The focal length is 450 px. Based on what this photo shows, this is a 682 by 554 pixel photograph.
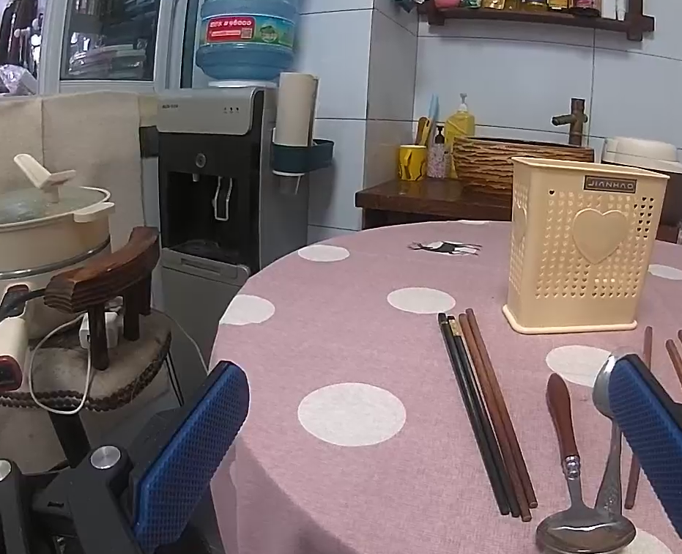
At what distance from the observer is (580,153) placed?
37.03 inches

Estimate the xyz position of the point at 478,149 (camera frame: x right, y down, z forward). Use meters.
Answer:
(0.325, -0.304, 1.008)

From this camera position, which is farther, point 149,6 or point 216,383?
point 149,6

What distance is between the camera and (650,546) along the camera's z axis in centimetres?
15.1

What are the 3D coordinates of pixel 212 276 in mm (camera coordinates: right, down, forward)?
(-324, 4, 1102)

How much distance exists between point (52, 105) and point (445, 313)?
916mm

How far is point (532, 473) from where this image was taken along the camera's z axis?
0.220 metres

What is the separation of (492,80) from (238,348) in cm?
128.1

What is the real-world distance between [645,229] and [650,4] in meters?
1.239

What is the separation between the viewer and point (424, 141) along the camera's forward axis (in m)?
1.377

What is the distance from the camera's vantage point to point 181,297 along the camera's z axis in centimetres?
117.6

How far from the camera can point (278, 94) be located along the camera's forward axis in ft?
3.155

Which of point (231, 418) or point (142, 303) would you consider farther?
point (142, 303)

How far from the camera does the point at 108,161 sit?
965 mm

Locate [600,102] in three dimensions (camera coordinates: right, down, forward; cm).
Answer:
(80.0, -54.6, 116.1)

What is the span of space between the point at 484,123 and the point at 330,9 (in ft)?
2.056

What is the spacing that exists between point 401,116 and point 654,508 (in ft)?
4.340

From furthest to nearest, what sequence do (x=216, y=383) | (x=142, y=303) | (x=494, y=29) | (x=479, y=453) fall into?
(x=494, y=29), (x=142, y=303), (x=479, y=453), (x=216, y=383)

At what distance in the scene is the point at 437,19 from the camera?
1.276 metres

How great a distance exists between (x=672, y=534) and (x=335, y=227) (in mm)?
1134

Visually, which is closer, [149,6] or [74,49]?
[74,49]

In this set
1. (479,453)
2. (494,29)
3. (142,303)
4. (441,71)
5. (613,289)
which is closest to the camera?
(479,453)

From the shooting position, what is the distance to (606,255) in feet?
1.145
